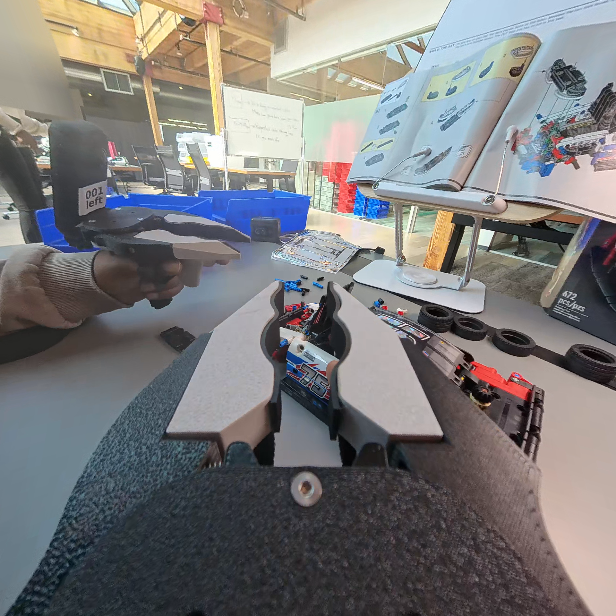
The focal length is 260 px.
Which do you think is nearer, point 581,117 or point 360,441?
point 360,441

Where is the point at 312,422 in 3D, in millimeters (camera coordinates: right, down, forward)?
(4, 98, 222)

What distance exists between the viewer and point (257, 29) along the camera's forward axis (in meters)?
4.830

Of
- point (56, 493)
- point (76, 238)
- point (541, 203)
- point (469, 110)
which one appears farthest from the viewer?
point (469, 110)

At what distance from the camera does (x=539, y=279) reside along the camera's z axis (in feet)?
8.283

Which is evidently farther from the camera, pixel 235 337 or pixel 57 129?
pixel 57 129

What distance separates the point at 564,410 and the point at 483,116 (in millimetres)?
364

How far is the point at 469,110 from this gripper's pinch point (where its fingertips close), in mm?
398

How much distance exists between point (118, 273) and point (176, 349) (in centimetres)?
10.2

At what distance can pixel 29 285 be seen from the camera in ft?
0.875

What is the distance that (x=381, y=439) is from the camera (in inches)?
2.52

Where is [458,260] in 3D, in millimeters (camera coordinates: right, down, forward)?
(1718, -548, 2954)

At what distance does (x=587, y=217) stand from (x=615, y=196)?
0.459 feet

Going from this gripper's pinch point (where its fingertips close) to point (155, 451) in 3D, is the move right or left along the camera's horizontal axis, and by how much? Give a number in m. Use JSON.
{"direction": "left", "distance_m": 0.035}

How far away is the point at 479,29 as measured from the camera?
0.390 m

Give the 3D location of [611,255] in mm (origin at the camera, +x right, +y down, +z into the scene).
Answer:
(397, -69, 339)

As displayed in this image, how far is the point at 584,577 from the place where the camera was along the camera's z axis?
0.469ft

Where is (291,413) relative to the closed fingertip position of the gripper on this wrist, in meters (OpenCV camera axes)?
(-0.015, 0.108, 0.075)

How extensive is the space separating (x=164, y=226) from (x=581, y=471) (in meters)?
0.442

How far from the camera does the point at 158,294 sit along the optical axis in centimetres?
30.7

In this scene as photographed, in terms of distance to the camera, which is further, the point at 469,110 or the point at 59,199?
the point at 469,110

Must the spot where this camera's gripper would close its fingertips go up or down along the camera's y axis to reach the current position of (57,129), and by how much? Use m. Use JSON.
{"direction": "up", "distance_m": 0.133}

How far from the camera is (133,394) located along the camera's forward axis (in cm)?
23.8

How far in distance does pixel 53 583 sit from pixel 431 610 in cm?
5.9

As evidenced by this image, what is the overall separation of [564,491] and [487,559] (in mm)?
225

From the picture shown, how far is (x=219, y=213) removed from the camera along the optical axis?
853 mm

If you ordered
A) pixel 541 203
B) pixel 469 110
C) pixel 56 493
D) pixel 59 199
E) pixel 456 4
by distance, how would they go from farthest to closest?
pixel 456 4
pixel 469 110
pixel 541 203
pixel 59 199
pixel 56 493
